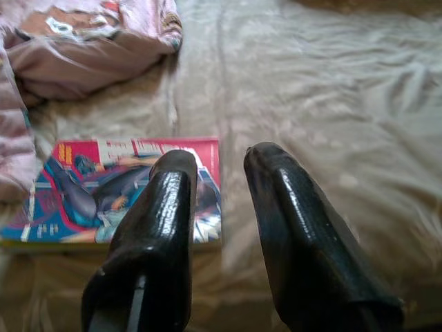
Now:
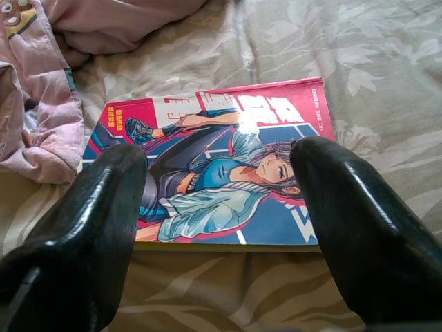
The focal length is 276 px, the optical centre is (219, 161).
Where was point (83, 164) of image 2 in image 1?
[37, 188]
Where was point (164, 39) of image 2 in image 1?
[109, 94]
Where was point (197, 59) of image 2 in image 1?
[135, 113]
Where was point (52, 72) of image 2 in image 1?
[10, 111]
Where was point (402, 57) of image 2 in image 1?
[270, 129]
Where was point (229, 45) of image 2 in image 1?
[160, 106]
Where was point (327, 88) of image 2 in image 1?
[221, 145]
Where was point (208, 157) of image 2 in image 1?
[136, 187]
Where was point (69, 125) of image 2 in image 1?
[24, 156]
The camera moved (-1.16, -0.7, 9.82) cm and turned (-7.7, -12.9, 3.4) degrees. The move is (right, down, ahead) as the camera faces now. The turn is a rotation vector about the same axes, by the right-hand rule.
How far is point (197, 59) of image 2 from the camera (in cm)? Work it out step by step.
In image 1: (135, 113)
Lens distortion: small
Without the rotation = (135, 113) rotated by (7.7, 12.9, -3.4) degrees = (194, 80)
Disparity in y = 80 - 59 = 21 px
Pixels from centre = 80 - 161 = -81 px
Depth = (focal length × move down - pixels from centre × move ahead) / disparity = (276 × (-0.7) - (-81) × 9.82) / 21 = (-193.2 - (-795.42)) / 21 = 602.22 / 21 = 28.7 cm
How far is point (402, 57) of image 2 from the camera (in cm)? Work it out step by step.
In image 1: (270, 129)
Lens distortion: small
Without the rotation = (270, 129) rotated by (7.7, 12.9, -3.4) degrees = (337, 81)
Disparity in x = 337 - 402 = -65 px
Pixels from centre = 337 - 219 = 118 px
Depth = (focal length × move right - pixels from centre × move ahead) / disparity = (276 × (-1.16) - 118 × 9.82) / (-65) = (-320.16 - 1158.76) / (-65) = -1478.92 / (-65) = 22.8 cm
